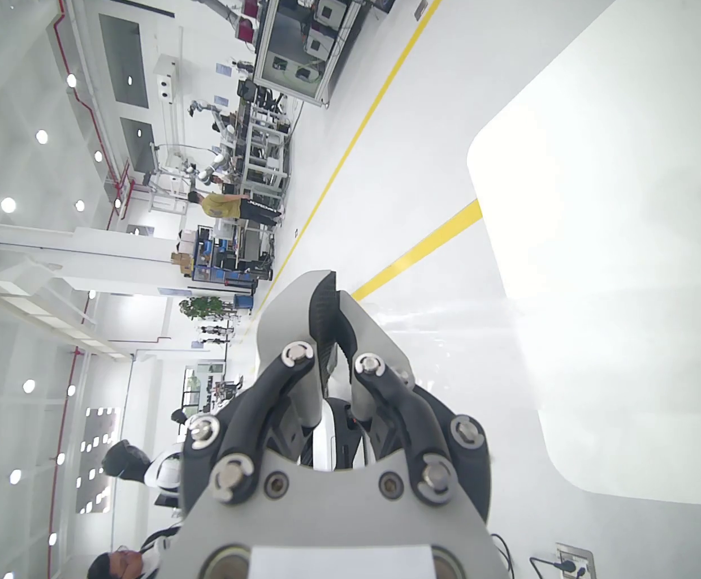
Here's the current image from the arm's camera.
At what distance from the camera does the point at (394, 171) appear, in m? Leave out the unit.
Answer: 1.83
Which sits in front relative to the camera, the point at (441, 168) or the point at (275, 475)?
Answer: point at (275, 475)
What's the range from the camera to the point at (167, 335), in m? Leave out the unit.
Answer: 6.65
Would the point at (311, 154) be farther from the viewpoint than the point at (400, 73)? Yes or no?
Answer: yes
